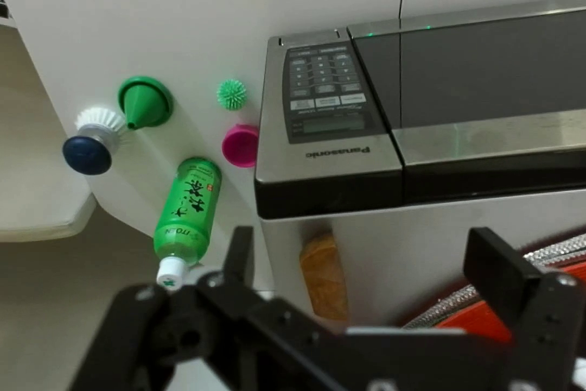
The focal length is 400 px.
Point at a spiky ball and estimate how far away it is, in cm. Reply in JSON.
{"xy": [231, 94], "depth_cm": 50.0}
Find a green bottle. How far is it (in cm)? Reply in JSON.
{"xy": [191, 201], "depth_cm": 51.0}
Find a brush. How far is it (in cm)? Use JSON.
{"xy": [90, 143], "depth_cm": 49.5}
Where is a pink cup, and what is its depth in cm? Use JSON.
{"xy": [240, 146], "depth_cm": 54.1}
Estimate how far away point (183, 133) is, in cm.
56.1
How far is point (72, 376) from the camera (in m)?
0.689
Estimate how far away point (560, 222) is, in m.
0.246
